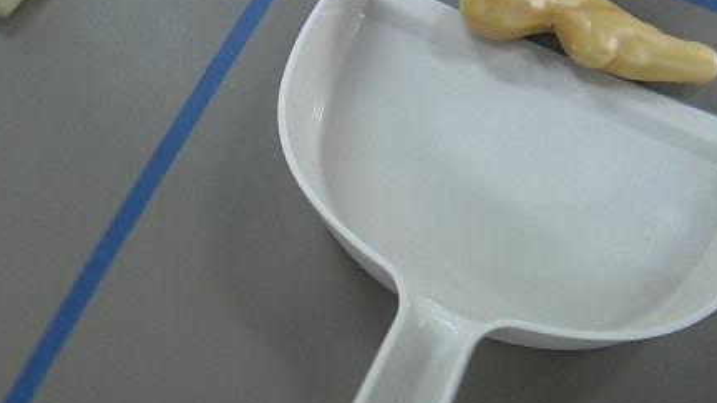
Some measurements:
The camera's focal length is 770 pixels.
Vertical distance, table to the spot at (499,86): 0 centimetres
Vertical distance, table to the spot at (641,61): 2 centimetres
